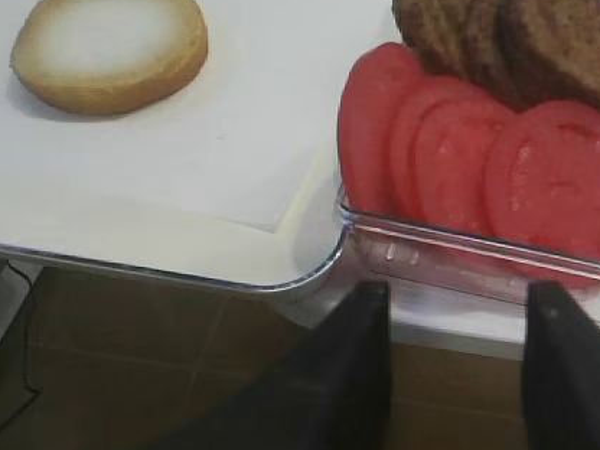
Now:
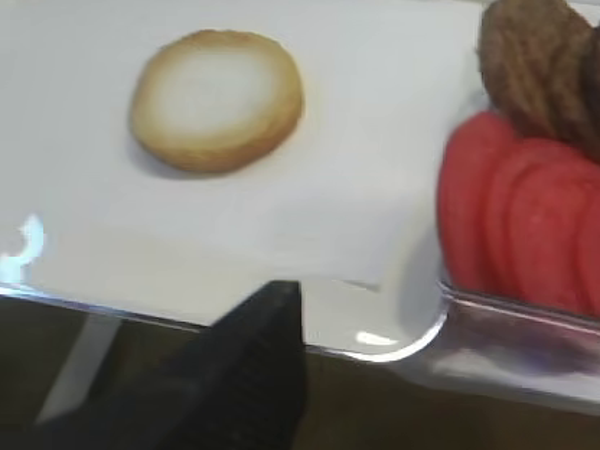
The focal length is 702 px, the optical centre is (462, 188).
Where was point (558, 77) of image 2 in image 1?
[474, 22]
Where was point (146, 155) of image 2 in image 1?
[30, 95]
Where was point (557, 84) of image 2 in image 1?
[472, 28]
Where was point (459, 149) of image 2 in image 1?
[364, 74]
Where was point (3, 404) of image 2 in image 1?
out of view
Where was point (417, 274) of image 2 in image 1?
[319, 218]
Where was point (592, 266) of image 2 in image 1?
[498, 199]
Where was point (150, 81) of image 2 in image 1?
[41, 19]
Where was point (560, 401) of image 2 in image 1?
[463, 344]
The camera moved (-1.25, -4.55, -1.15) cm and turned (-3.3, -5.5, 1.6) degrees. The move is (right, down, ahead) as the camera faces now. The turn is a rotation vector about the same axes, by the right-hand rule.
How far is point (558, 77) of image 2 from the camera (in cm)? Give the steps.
Match in image 1: (474, 22)
Lens distortion: small
Corrected for the turn = (474, 22) rotated by (3.3, 5.5, -1.6) degrees = (537, -24)
Parallax in y = -24 - 77 = -101 px
Pixels from centre = -24 - 188 = -212 px
Depth = (focal length * move down - pixels from centre * move ahead) / parallax = (702 * (-4.55) - (-212) * (-1.15)) / (-101) = (-3194.1 - 243.8) / (-101) = -3437.9 / (-101) = 34.0 cm
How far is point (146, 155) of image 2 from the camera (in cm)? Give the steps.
Match in image 1: (30, 95)
Lens distortion: small
Corrected for the turn = (30, 95) rotated by (3.3, 5.5, -1.6) degrees = (112, 70)
Parallax in y = 70 - 155 = -85 px
Pixels from centre = 70 - 188 = -118 px
Depth = (focal length * move down - pixels from centre * move ahead) / parallax = (702 * (-4.55) - (-118) * (-1.15)) / (-85) = (-3194.1 - 135.7) / (-85) = -3329.8 / (-85) = 39.2 cm
